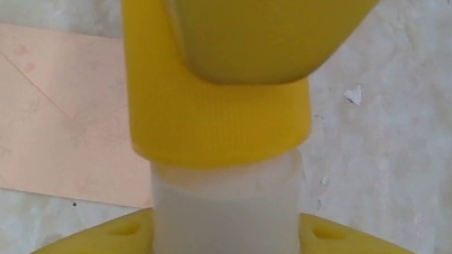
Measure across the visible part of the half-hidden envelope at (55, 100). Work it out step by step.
True size: about 11.0 cm
Edges: (42, 192), (65, 33)
Apparent size = sqrt((65 - 42)^2 + (192 - 33)^2) = 161 px
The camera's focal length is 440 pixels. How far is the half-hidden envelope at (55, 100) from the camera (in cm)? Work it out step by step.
Depth = focal length * true size / apparent size = 440 * 11.0 / 161 = 30.1 cm
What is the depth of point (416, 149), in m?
0.29
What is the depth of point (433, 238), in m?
0.27
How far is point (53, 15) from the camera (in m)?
0.32
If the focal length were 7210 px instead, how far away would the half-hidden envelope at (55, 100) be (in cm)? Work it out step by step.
Depth = focal length * true size / apparent size = 7210 * 11.0 / 161 = 492.6 cm
